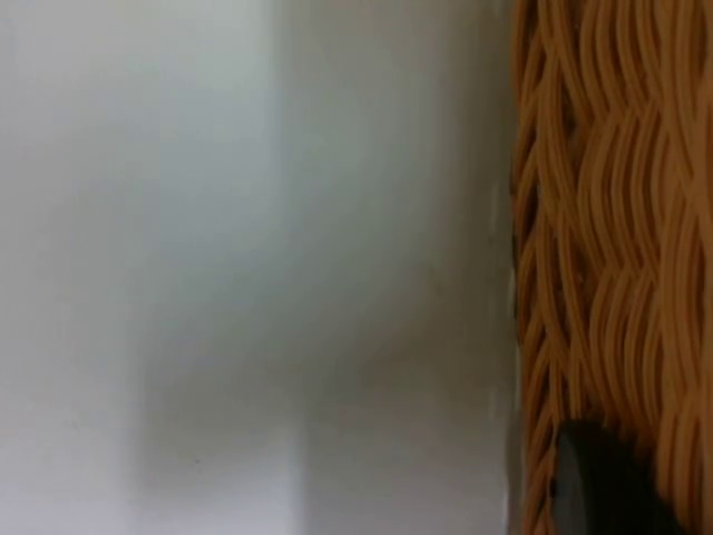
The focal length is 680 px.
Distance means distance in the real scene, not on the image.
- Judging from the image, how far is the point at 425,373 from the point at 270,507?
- Around 1.6 inches
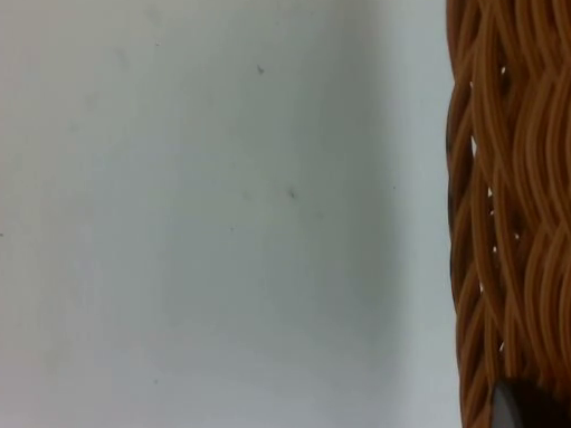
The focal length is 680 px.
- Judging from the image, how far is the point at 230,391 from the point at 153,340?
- Around 1.7 inches
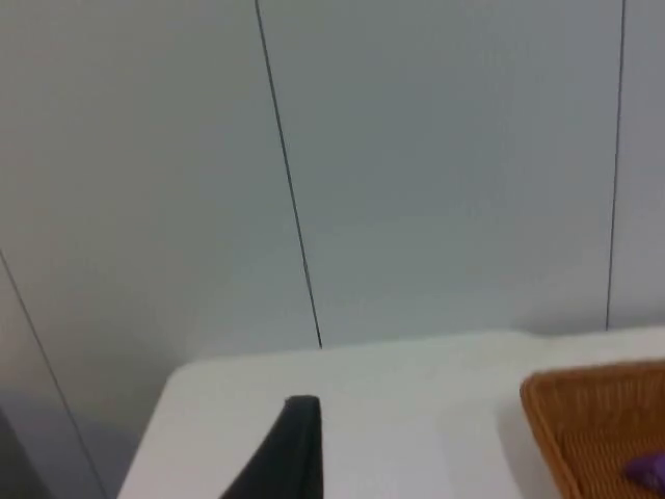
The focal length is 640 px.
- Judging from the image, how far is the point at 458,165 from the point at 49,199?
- Around 20.2 inches
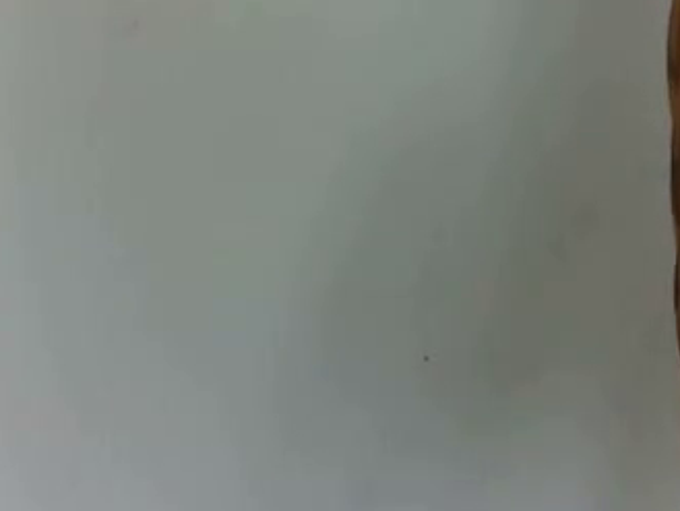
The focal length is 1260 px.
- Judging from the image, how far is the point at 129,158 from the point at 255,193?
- Around 1.2 inches
